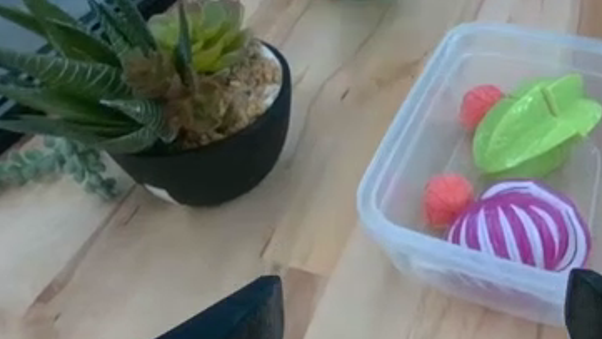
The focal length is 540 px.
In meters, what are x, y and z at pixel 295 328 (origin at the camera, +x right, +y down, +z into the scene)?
(-0.002, 0.072, 0.244)

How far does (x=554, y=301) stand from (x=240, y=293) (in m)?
0.147

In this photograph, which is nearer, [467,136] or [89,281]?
[89,281]

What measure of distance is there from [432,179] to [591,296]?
0.184 m

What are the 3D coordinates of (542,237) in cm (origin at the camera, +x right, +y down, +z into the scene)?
(10.0, 2.8, 21.2)

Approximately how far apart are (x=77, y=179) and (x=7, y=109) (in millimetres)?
90

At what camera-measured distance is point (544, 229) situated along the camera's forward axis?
0.213 metres

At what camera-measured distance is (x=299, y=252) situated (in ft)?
0.902

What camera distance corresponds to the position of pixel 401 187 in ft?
0.827

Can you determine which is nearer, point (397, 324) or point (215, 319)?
point (215, 319)

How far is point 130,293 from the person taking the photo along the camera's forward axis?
0.887 feet

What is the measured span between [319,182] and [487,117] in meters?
0.100

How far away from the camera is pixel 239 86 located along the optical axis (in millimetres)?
279

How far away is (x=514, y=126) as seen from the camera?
0.886 ft

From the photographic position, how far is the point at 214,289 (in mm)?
266

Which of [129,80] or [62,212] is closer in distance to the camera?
[129,80]

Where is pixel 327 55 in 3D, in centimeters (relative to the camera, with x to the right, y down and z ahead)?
(2.1, -8.2, 40.0)

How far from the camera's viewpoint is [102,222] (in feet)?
1.004

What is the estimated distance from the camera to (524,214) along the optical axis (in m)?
0.217

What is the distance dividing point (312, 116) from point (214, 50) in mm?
97

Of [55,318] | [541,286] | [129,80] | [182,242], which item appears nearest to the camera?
[541,286]

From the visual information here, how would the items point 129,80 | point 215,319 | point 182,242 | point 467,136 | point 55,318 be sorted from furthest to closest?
point 467,136
point 182,242
point 55,318
point 129,80
point 215,319

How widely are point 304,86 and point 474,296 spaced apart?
202 mm
